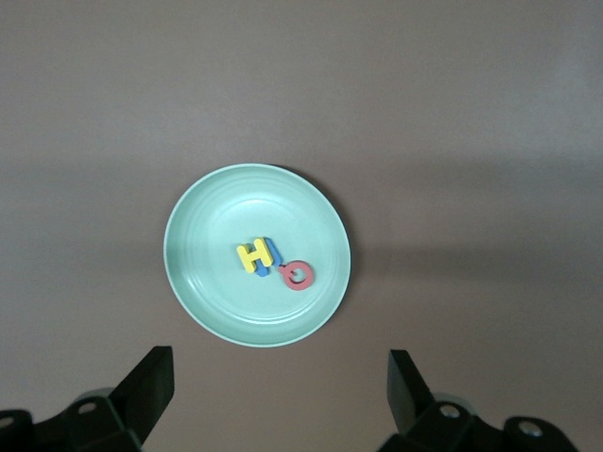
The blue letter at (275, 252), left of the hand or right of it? left
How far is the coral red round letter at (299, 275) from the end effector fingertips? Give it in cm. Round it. 24 cm
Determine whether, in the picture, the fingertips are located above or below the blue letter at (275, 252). below
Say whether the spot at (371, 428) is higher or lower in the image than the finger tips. lower
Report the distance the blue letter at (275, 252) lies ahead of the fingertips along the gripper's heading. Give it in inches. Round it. 9 in
